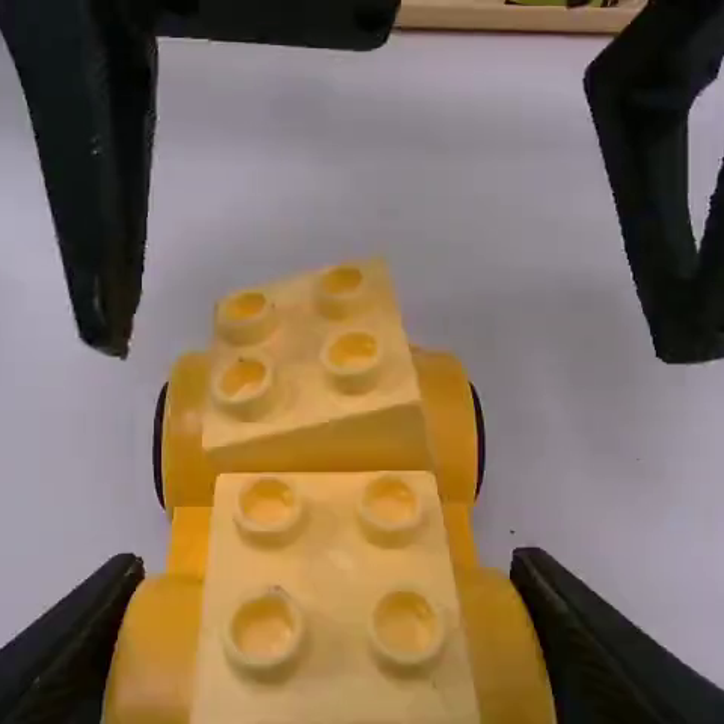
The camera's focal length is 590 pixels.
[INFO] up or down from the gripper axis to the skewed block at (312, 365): up
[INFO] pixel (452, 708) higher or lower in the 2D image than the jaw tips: lower
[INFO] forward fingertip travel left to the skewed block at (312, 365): 1.1cm
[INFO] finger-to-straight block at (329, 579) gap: 2.4cm
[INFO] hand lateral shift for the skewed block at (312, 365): left by 0.3cm
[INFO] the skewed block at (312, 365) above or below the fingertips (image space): above
